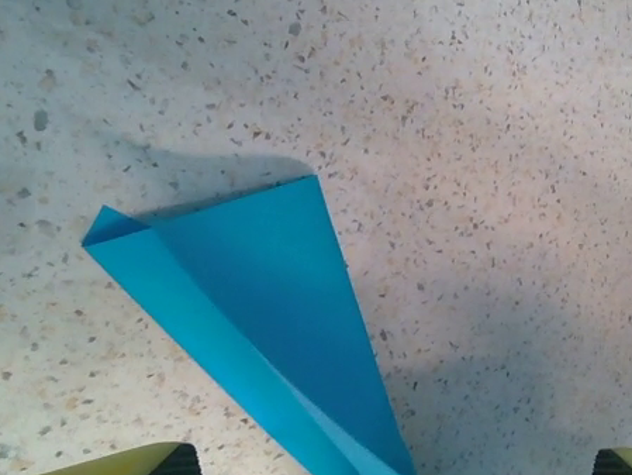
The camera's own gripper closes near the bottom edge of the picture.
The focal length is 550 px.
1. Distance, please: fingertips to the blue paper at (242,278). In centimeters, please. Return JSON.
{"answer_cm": 10.5}
